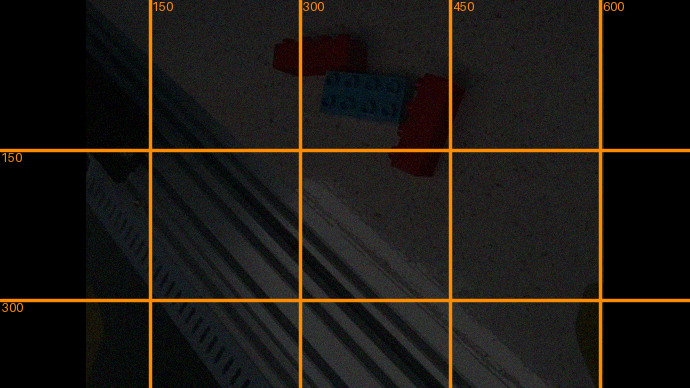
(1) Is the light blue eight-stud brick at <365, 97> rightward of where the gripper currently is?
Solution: yes
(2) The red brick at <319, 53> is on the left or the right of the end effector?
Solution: left
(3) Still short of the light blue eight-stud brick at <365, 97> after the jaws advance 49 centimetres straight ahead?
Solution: no
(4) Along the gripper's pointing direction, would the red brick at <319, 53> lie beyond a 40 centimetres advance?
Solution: no
